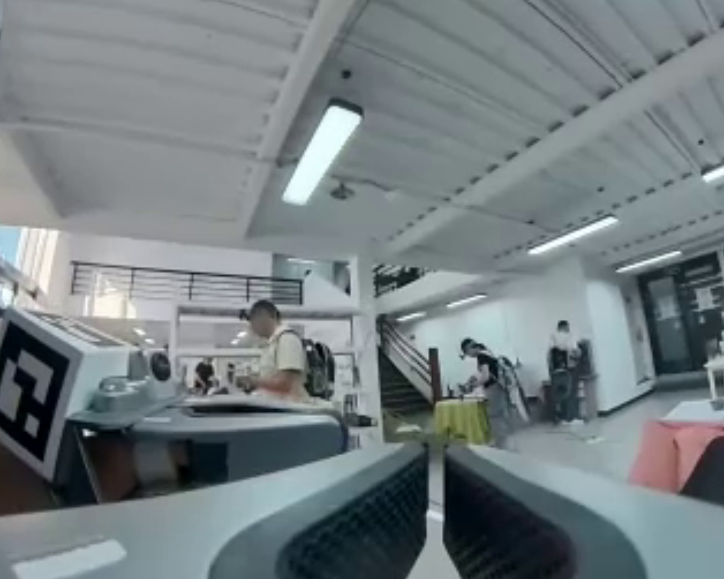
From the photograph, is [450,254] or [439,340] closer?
[450,254]

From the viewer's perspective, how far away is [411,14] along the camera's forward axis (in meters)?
1.546

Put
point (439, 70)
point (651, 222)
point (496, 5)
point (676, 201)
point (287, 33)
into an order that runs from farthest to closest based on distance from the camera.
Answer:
1. point (651, 222)
2. point (676, 201)
3. point (439, 70)
4. point (287, 33)
5. point (496, 5)

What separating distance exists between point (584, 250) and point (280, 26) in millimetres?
5361

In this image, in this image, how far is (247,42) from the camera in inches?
68.10

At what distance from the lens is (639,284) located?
507.5 cm

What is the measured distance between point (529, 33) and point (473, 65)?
15.66 inches

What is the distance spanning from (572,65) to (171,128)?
2.875 m

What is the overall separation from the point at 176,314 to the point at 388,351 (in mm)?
3540

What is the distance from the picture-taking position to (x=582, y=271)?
481.5 cm

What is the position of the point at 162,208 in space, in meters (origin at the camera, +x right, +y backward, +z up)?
(-2.177, -3.604, 0.843)

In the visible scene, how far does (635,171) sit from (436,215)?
2.298 metres

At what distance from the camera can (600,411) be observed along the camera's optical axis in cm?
461.0

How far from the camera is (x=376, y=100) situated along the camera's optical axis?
2222mm

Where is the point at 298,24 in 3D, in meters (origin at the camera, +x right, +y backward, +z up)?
(-0.396, -1.625, 1.412)

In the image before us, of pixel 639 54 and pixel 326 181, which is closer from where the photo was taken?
pixel 639 54

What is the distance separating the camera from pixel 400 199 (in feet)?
11.965

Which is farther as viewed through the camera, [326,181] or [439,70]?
[326,181]

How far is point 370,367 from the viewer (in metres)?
4.282

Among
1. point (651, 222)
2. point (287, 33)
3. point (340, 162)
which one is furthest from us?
point (651, 222)

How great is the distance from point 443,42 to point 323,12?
0.737 metres

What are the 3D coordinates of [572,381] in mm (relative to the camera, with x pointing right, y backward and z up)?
(3176, -4623, -1465)

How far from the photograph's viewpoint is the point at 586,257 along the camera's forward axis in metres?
4.931
